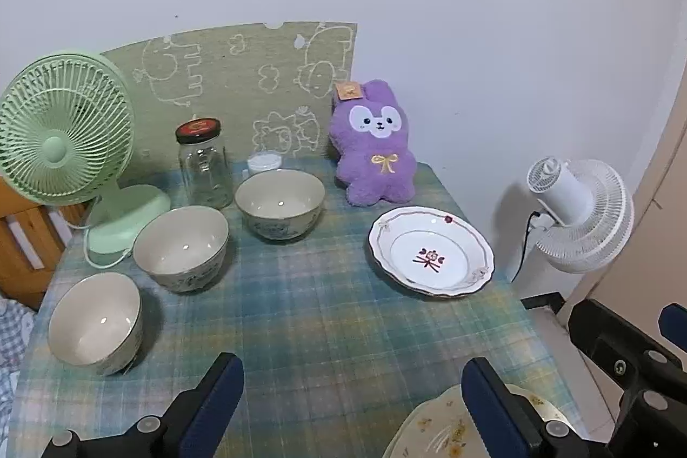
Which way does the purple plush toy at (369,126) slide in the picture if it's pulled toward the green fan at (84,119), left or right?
left
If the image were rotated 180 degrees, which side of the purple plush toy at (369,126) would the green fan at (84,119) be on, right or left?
right
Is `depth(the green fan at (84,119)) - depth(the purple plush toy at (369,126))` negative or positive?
negative
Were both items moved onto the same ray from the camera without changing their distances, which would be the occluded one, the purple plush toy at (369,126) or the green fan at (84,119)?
the purple plush toy
